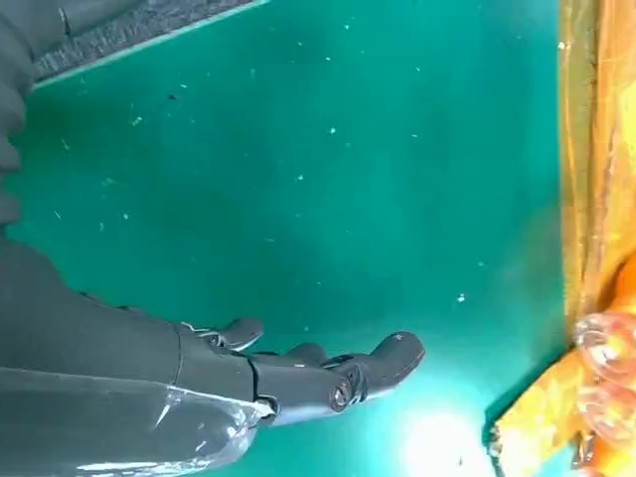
I need to know: is point (264, 125) over 0.3 m from the camera? Answer yes or no.
Answer:
No
Along the viewing direction, how far away is point (603, 64), in m?
Answer:
0.272
Estimate how far from the lens point (591, 92) is. Use m.
Answer:
0.278
What's the depth of point (272, 293) in this frame, in m?
Answer:
0.211
Which of point (602, 168) or point (411, 79) is the shorter distance from the camera?
Answer:
point (411, 79)
What's the distance from my viewpoint to point (168, 277), in m?
Answer:
0.182
Point (264, 125) from point (591, 92), distance, in m?
Answer:
0.228
